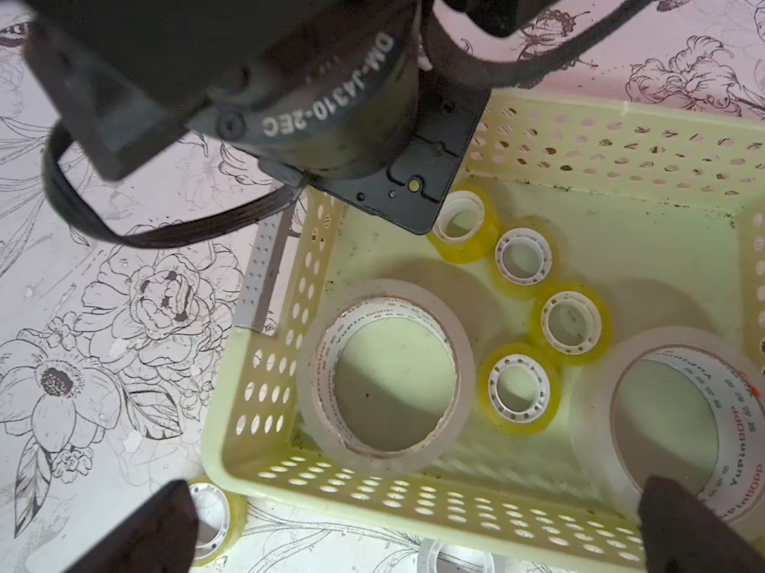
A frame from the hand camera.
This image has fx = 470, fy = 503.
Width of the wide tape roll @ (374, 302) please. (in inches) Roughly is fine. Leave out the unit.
4
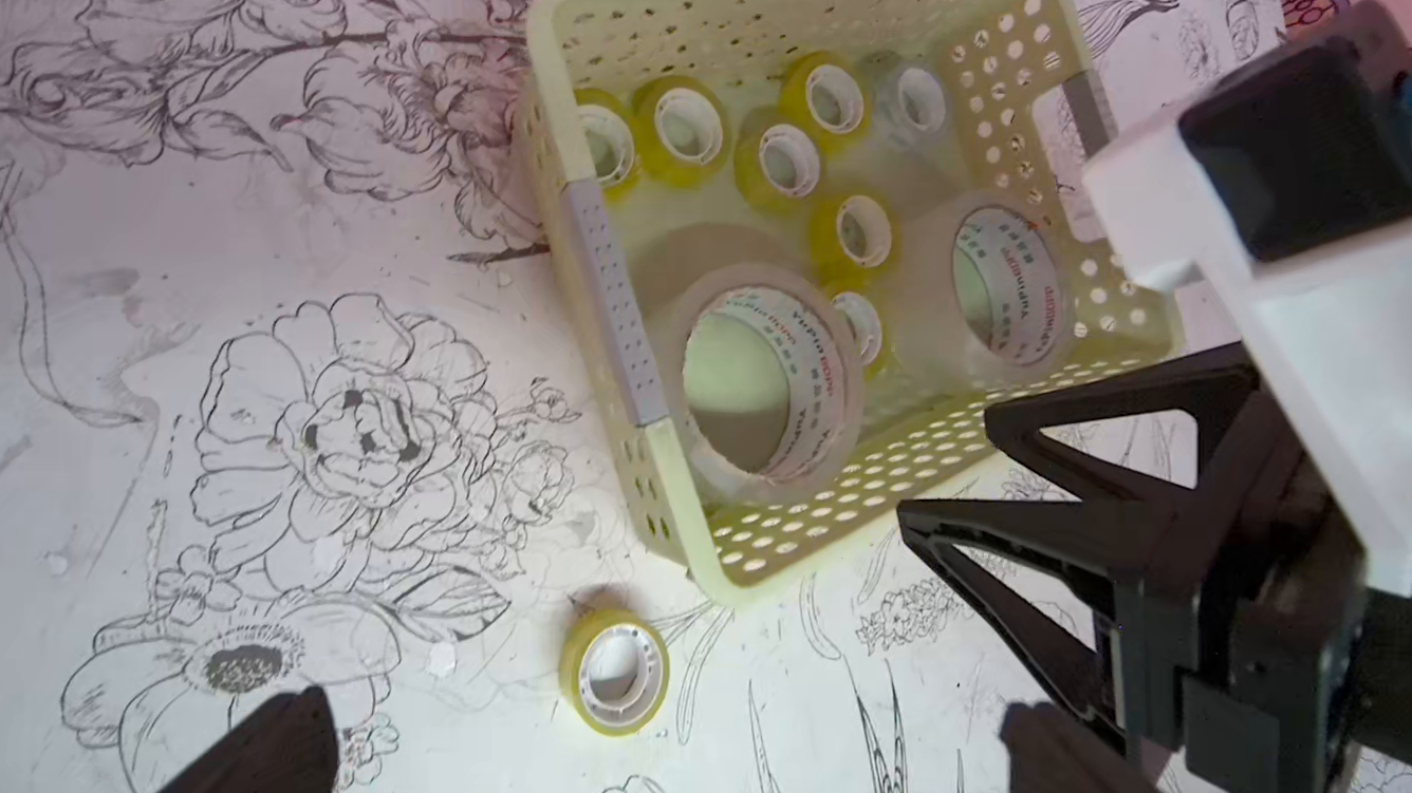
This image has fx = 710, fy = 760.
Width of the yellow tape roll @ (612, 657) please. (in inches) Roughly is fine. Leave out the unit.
2
